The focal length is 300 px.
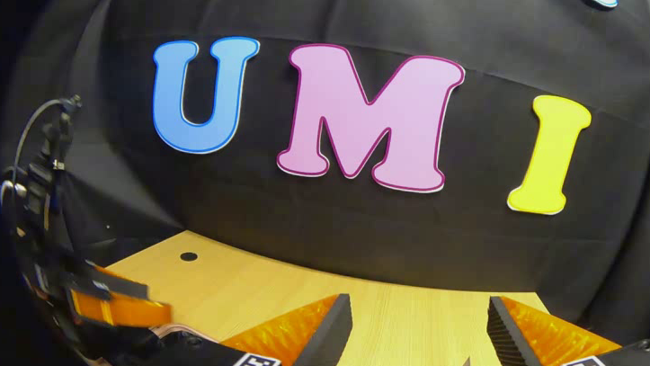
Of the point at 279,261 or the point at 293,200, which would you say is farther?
the point at 279,261

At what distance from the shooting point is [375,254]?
67.1cm

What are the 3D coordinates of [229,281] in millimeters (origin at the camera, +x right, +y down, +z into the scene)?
(-277, 295, 716)

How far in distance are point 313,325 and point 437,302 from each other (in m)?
0.628

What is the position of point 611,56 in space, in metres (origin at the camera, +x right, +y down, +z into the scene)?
(0.661, -0.366, 0.367)

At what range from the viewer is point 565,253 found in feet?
1.740

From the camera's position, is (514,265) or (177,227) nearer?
(514,265)

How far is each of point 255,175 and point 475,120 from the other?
0.507 metres

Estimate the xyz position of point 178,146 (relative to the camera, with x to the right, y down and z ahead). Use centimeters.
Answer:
(-39.8, -9.9, 68.7)

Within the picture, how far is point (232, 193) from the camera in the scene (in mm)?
716

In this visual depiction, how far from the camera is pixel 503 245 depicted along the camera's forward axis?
1.868ft

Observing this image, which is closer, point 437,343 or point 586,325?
point 437,343

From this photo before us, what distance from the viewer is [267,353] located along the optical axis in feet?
0.298

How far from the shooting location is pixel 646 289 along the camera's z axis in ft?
1.174

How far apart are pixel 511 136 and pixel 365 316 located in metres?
0.556

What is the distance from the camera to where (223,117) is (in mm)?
639

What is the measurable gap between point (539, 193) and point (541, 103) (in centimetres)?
23.5

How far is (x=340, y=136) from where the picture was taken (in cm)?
58.4

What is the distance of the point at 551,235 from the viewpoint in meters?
0.529

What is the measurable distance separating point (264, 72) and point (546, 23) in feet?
2.130

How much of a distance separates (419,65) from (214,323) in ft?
2.498
